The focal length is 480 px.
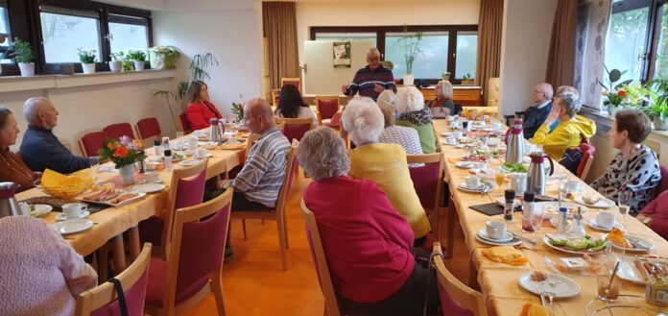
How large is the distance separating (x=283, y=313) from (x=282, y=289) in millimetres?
301

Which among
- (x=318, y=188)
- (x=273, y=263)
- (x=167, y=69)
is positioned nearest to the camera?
(x=318, y=188)

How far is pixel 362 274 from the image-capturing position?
6.27 feet

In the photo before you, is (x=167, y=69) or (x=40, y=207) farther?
(x=167, y=69)

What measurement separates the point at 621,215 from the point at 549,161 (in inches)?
31.8

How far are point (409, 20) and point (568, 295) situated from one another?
866cm

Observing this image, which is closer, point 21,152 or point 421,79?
point 21,152

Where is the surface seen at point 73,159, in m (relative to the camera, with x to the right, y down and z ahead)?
(-1.90, 0.01, 3.50)

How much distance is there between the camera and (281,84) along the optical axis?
949 centimetres

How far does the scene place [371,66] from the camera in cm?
600

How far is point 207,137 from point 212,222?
242 cm

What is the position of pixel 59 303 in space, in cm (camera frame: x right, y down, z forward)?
(-81, 43, 142)

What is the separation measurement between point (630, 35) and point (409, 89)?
2.79 m

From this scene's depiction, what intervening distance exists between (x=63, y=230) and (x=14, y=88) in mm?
2675

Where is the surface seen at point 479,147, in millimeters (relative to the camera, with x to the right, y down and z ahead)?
(1156, -84, 3822)

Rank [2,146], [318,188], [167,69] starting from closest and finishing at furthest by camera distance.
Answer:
[318,188] < [2,146] < [167,69]

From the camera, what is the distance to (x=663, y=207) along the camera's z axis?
2537 mm

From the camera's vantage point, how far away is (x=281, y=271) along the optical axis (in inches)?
133

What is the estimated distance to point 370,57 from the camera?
594 centimetres

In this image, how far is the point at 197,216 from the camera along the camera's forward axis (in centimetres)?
204

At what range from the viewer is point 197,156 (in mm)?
3654

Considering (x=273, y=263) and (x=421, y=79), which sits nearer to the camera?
(x=273, y=263)

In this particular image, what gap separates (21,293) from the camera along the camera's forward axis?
1312 mm
